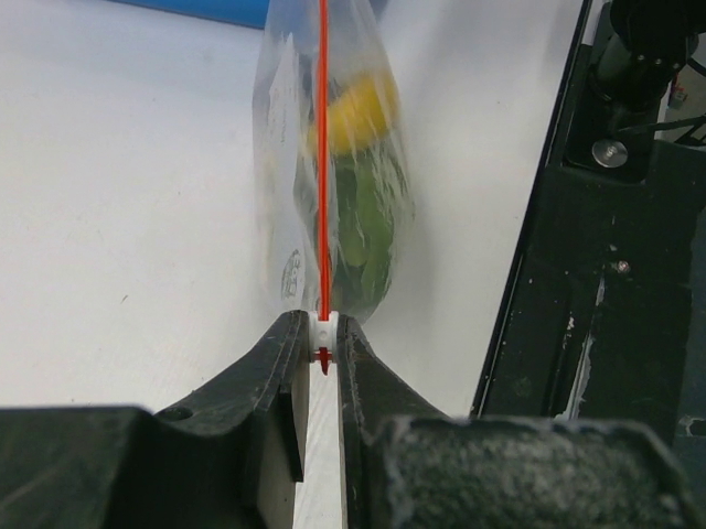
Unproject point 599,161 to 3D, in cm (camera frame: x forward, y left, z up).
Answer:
(43.0, -21.9, 9.2)

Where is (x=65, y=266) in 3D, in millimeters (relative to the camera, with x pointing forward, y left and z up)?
(423, 261, -1)

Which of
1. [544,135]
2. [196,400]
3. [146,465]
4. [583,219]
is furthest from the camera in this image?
[544,135]

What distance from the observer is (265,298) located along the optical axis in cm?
40.3

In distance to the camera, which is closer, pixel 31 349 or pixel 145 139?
pixel 31 349

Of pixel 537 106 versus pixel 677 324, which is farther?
pixel 537 106

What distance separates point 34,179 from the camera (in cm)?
45.6

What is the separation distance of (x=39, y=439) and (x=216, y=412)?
4.4cm

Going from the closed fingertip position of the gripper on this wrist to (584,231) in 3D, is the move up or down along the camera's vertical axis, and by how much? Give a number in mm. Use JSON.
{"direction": "up", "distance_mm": 46}

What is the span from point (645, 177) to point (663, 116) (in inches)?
2.82

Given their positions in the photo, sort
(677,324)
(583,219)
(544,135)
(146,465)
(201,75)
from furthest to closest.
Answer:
(201,75)
(544,135)
(583,219)
(677,324)
(146,465)

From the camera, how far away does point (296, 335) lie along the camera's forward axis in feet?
0.410

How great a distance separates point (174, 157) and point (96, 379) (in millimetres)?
216

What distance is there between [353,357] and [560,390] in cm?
31.5

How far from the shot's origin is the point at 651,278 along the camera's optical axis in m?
0.394

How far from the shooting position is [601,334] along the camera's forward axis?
380 millimetres

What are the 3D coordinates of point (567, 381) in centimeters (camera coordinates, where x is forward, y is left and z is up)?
(36.9, -16.4, -9.0)

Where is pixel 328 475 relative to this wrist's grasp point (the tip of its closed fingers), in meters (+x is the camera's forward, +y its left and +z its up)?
(0.204, 0.009, -0.139)

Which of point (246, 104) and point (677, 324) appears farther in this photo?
point (246, 104)

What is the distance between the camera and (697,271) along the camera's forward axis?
0.395 m

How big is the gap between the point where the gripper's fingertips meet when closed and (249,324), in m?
0.262

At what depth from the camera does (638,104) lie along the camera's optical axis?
1.447 ft

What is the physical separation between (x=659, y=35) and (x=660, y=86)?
6.4 cm

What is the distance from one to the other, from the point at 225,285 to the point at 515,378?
24.9 cm

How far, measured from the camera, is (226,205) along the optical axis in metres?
0.437

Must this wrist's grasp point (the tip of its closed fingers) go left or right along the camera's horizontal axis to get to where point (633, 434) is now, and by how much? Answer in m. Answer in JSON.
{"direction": "right", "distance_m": 0.029}

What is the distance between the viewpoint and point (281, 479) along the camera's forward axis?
9.6cm
